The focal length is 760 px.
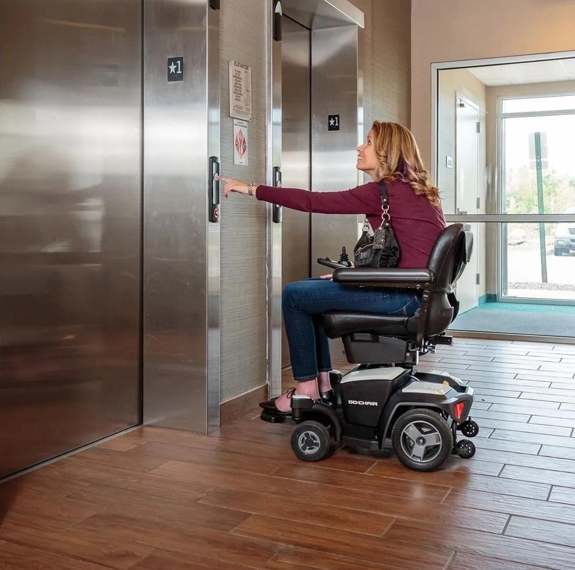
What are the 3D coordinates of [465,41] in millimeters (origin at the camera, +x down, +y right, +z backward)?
(-1936, 1414, -6027)

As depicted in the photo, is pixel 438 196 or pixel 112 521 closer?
pixel 112 521

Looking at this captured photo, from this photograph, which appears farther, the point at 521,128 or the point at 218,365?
the point at 521,128

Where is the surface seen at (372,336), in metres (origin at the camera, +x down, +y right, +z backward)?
(0.19, 0.31, -2.74)

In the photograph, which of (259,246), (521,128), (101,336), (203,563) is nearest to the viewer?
(203,563)

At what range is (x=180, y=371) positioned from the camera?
10.2 feet

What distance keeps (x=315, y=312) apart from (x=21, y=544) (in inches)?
50.6

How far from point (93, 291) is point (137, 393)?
531 mm

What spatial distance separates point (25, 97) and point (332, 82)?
259 cm

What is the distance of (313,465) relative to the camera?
272 centimetres

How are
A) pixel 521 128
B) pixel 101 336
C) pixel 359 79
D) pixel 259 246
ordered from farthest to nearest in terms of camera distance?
pixel 521 128, pixel 359 79, pixel 259 246, pixel 101 336

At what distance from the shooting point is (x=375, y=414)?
271 cm

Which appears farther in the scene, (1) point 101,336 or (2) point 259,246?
(2) point 259,246

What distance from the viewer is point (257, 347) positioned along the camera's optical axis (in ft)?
11.6

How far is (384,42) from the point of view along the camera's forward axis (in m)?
5.47

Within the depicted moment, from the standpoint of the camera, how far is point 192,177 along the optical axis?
306cm

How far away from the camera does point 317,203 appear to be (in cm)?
289

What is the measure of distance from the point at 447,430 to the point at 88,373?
53.1 inches

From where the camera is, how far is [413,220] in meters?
2.77

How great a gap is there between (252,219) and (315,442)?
1135mm

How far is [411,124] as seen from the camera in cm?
621

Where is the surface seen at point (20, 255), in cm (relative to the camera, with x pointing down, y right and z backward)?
(-10, -89, -253)

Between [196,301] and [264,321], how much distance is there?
588 millimetres
